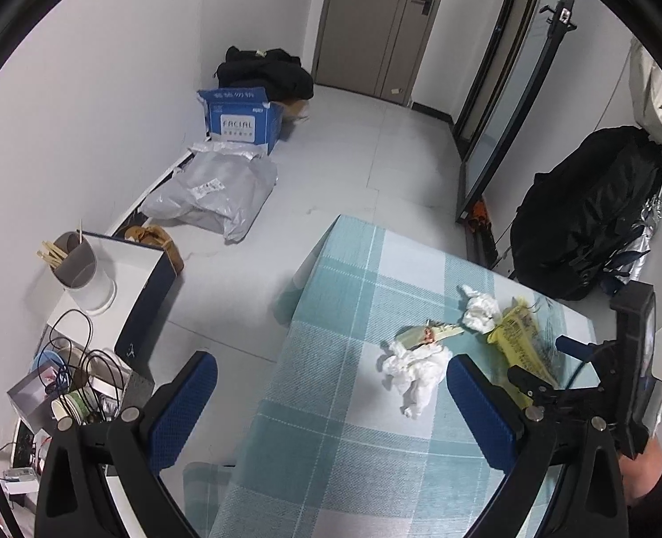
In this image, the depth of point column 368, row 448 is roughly 16.5 centimetres.
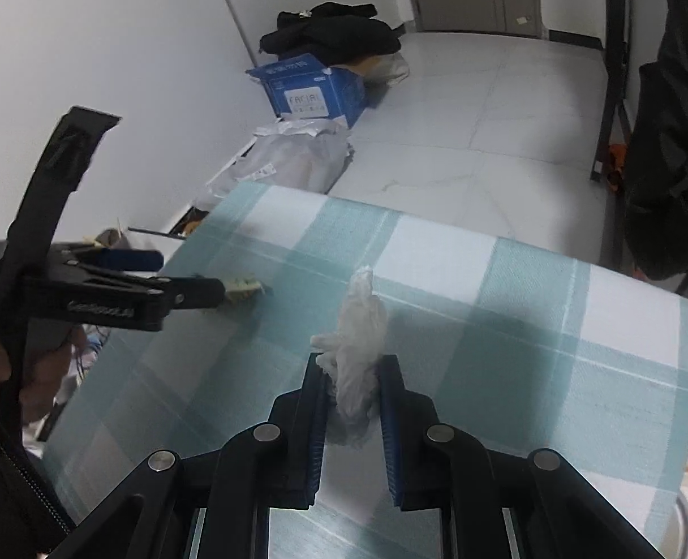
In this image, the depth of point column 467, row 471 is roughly 6.1 centimetres.
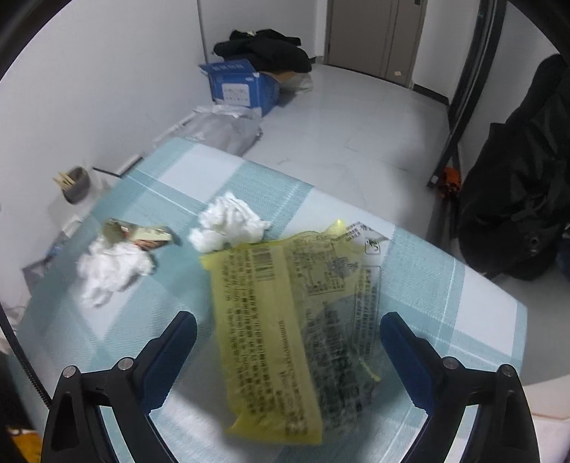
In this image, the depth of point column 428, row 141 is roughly 100.7 centimetres.
